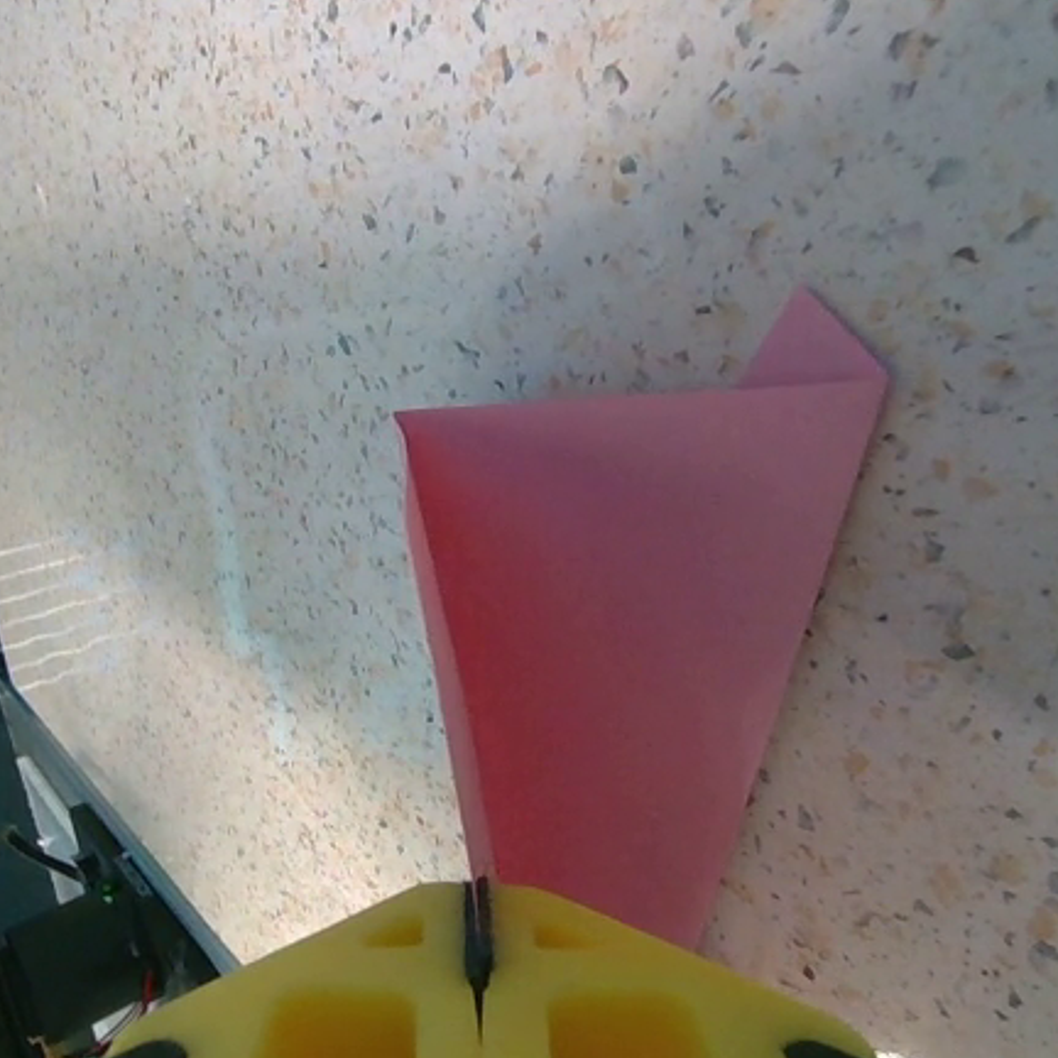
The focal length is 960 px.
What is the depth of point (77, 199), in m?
0.29
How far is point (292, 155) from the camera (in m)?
0.19
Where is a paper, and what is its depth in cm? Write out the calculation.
Pixel: (620, 557)
Endpoints: (408, 505), (801, 637)
Size in pixels = sqrt((801 - 408)^2 + (637 - 505)^2) = 415 px
True size: about 5.3 cm
Distance from the camera = focal length * true size / size in pixels = 960 * 5.3 / 415 = 12.3 cm
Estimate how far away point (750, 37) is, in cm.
10.6
